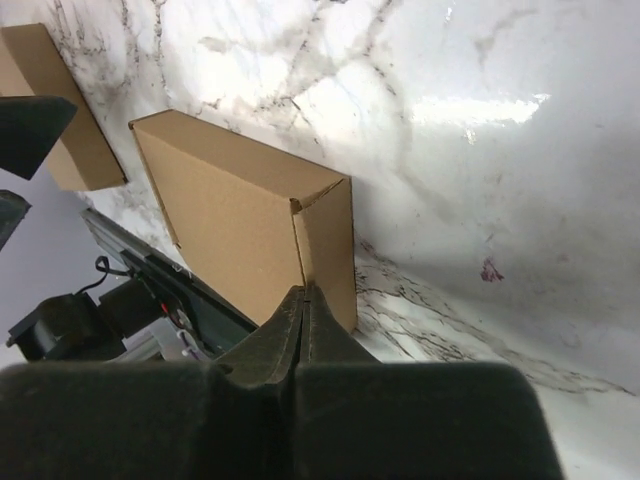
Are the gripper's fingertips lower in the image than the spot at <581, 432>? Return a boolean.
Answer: False.
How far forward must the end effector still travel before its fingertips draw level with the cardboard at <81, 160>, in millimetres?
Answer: Still 190 mm.
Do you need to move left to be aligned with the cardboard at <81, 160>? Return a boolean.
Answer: true
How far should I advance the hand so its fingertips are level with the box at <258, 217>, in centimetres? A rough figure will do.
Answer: Estimated 2 cm.
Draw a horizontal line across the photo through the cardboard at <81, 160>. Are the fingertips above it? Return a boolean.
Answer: False.
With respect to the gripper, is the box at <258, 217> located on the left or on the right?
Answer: The answer is left.
